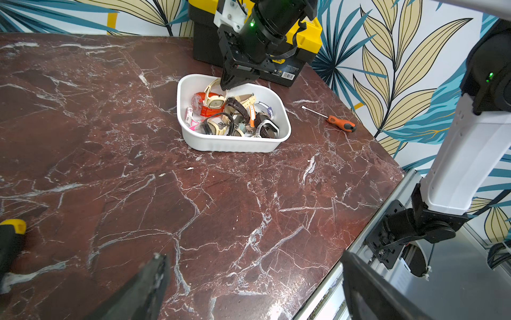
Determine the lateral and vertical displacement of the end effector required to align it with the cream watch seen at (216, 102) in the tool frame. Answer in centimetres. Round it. Left: 9 centimeters, then up: 1 centimeter.
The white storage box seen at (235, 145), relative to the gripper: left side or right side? Left.
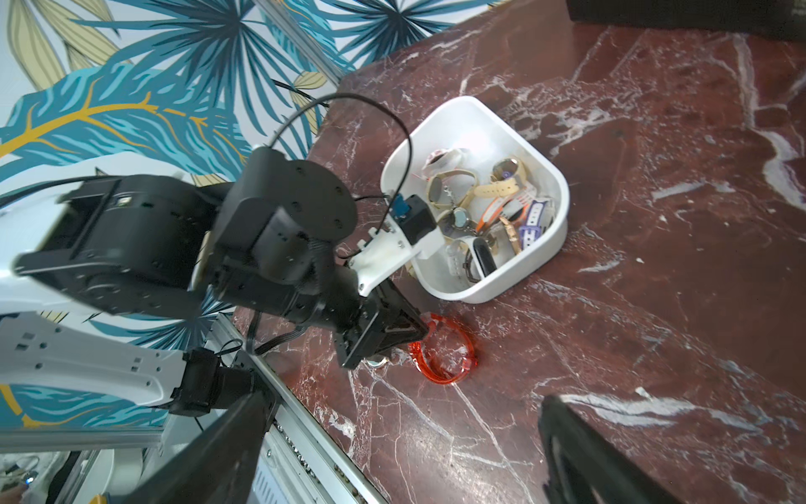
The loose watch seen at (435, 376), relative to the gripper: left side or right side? Right.
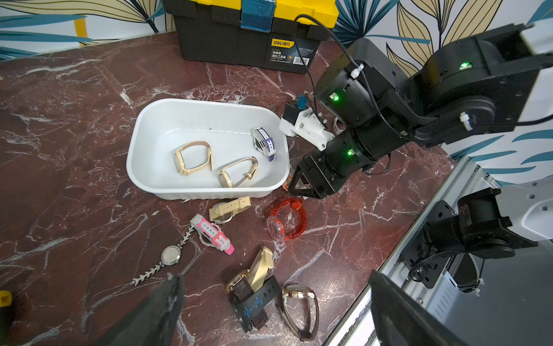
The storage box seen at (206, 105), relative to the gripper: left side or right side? Left.
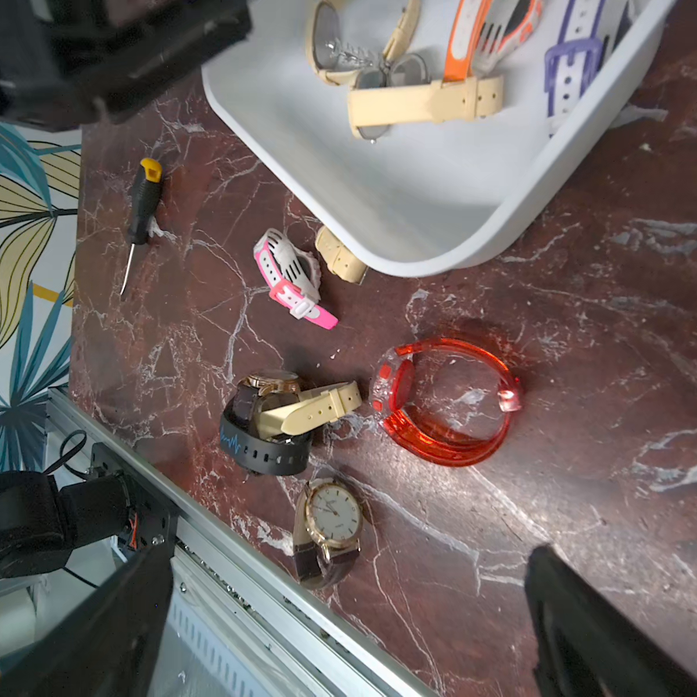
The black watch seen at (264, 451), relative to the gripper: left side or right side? Left.
